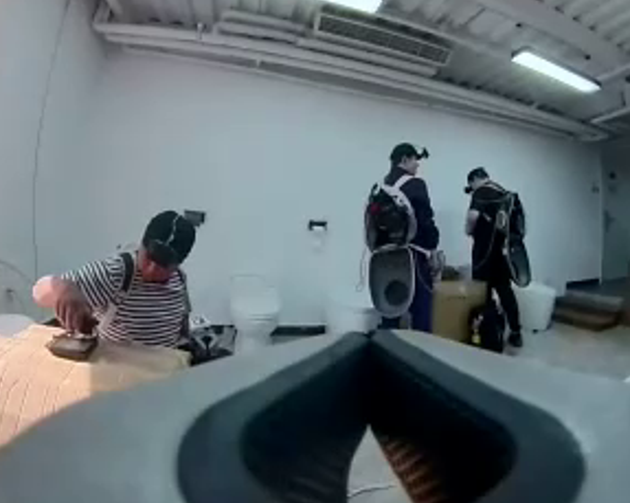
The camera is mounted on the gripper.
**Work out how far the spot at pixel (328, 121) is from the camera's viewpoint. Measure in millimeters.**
3190

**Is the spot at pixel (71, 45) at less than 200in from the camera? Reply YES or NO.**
YES

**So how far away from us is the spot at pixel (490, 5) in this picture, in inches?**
67.0

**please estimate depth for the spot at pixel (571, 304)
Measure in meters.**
3.580

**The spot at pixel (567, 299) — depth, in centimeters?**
366.7

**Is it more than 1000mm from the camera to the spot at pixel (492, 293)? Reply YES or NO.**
YES

